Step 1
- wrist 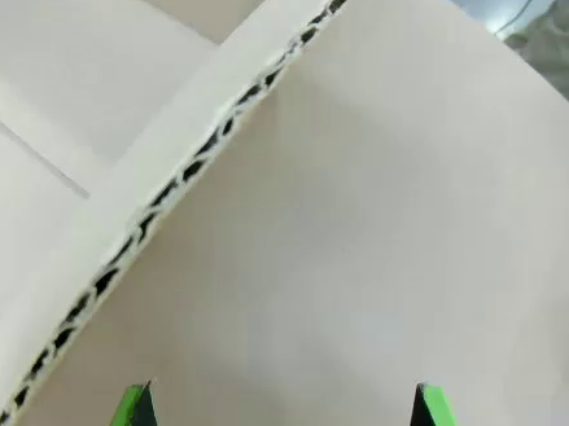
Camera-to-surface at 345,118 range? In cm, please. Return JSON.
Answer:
{"answer_cm": 28.8}
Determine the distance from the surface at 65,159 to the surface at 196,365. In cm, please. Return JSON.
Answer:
{"answer_cm": 14.0}
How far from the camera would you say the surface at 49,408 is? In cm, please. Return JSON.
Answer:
{"answer_cm": 21.6}
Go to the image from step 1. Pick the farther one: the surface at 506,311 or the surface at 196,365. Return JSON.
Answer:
{"answer": "surface at 506,311"}
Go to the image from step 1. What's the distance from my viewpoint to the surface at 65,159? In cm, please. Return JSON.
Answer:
{"answer_cm": 25.3}
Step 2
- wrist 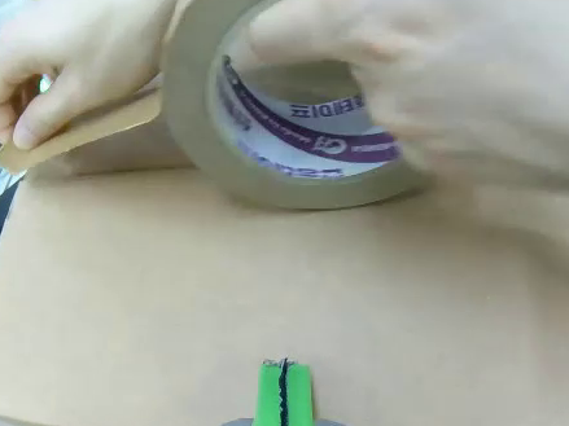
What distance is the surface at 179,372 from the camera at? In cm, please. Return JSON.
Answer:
{"answer_cm": 15.8}
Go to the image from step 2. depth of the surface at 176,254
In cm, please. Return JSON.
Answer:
{"answer_cm": 19.0}
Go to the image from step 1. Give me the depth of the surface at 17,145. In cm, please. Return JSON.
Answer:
{"answer_cm": 25.0}
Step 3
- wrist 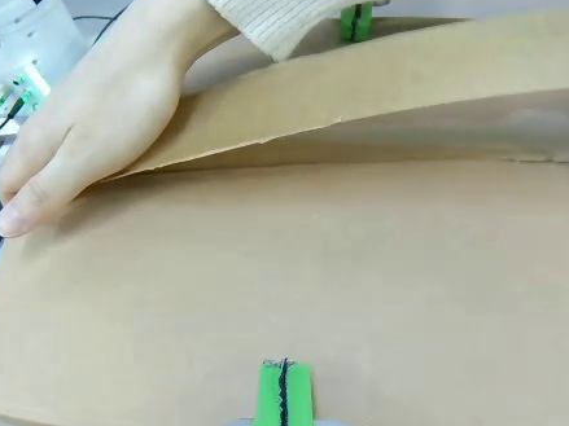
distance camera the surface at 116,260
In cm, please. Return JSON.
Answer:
{"answer_cm": 19.1}
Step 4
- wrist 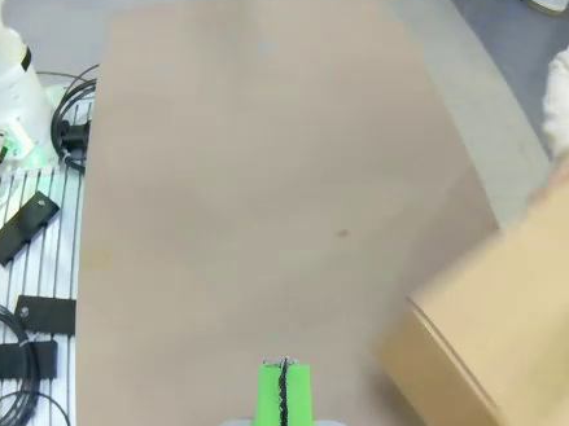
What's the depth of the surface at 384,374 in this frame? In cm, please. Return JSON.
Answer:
{"answer_cm": 52.4}
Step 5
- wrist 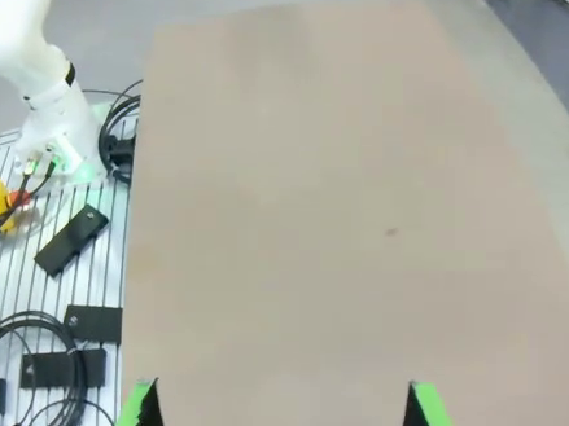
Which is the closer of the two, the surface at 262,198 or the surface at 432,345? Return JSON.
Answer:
{"answer": "surface at 432,345"}
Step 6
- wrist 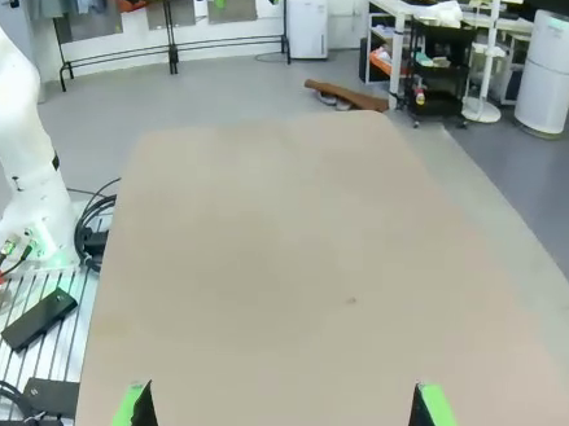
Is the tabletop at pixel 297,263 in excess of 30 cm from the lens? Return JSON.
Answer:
{"answer": true}
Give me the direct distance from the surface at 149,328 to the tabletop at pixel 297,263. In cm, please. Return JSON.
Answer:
{"answer_cm": 22.9}
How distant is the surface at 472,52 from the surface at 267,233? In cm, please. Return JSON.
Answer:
{"answer_cm": 267.4}
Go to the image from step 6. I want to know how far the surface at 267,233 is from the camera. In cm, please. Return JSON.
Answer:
{"answer_cm": 73.3}
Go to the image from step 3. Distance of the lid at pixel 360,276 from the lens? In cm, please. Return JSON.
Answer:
{"answer_cm": 17.3}
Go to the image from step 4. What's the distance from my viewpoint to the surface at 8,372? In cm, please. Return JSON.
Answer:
{"answer_cm": 61.3}
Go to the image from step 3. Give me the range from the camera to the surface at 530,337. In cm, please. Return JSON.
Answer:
{"answer_cm": 15.0}
